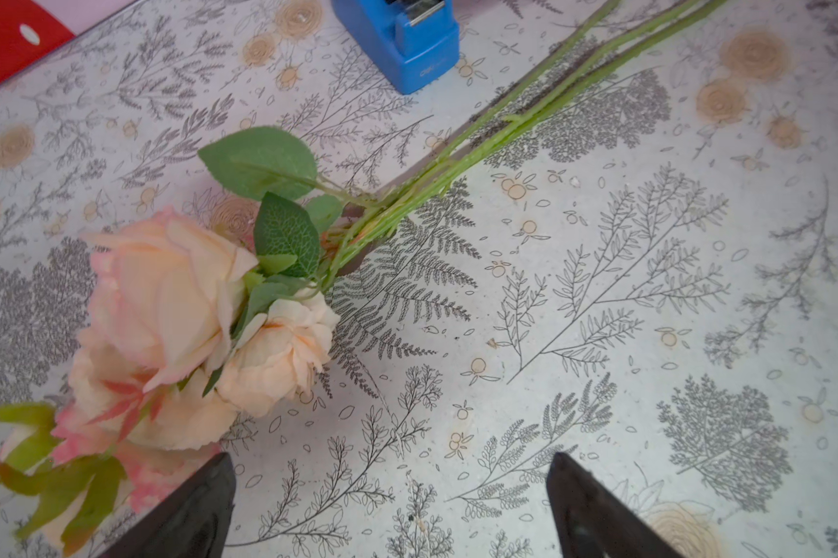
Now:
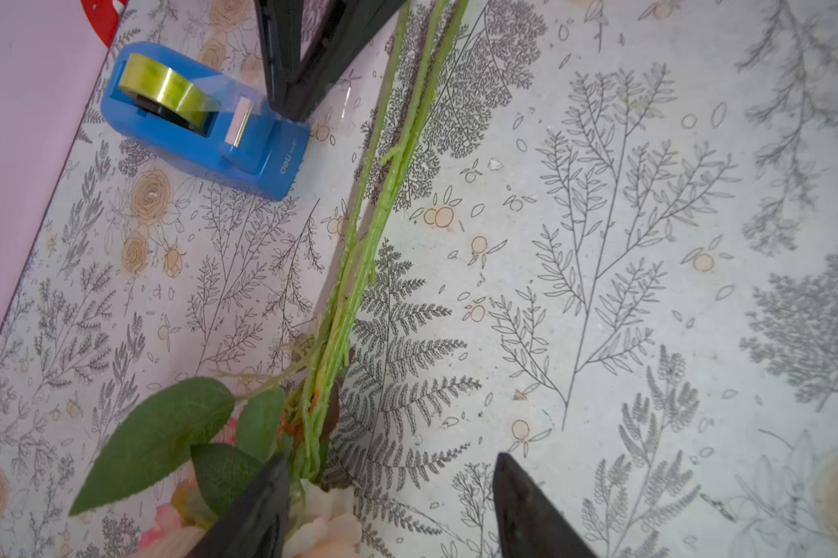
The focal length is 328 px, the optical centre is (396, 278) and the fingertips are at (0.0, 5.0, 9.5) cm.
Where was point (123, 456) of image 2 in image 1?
[233, 153]
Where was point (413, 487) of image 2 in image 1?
[376, 356]
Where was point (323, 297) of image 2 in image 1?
[391, 185]
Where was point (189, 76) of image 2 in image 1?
out of view
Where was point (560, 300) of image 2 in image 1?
[560, 301]
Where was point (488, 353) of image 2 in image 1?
[488, 302]
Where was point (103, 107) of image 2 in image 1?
out of view
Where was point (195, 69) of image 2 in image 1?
out of view
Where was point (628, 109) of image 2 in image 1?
[686, 210]
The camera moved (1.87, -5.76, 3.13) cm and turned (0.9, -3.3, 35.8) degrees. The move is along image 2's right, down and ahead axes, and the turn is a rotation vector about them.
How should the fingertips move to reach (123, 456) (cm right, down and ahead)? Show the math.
In image 1: (233, 153)
Lens distortion: small, but non-square pixels can throw off triangulation
Depth by eye ≈ 11.3 cm
Right of the camera ≈ -9.4 cm
Down from the camera ≈ 5.7 cm
From the fingertips = (right, down, depth) − fingertips = (-9.4, 5.7, 11.3) − (0.0, 5.0, 9.5) = (-9.4, 0.7, 1.8) cm
Between the fingers? no
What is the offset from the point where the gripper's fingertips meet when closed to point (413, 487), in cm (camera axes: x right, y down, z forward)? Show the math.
In image 1: (376, 356)
Lens distortion: small
With the camera's turn undone = (376, 356) rotated by (-0.9, 3.3, -35.8) degrees = (445, 353)
Parallax in y = 353 − 487 = -134 px
Pixels from centre = 353 − 278 = 75 px
Depth = (focal length × move down − pixels from centre × move ahead) ÷ parallax = (328 × (-5.76) − 75 × 3.13) ÷ (-134) = (-1889.28 − 234.75) ÷ (-134) = -2124.03 ÷ (-134) = 15.9 cm
Right of the camera ≈ 0.8 cm
Down from the camera ≈ 9.5 cm
From the fingertips = (right, down, depth) − fingertips = (0.8, 9.5, 15.9) − (0.0, 5.0, 9.5) = (0.8, 4.5, 6.4) cm
Between the fingers? no
